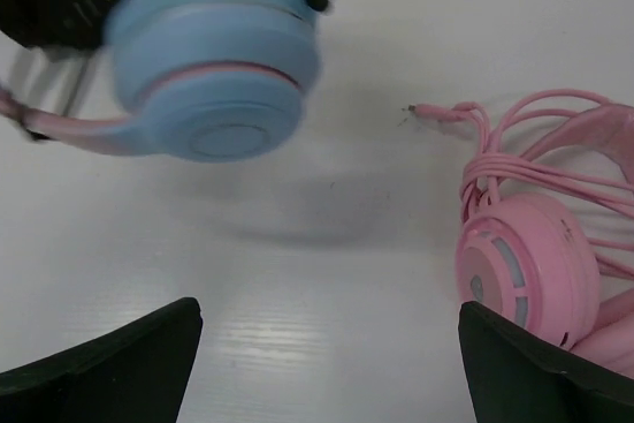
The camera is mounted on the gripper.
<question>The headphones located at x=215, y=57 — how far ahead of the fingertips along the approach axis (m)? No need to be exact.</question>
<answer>About 0.08 m</answer>
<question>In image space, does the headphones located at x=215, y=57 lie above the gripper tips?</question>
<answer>Yes</answer>
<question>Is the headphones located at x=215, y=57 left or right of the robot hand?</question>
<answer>Left</answer>
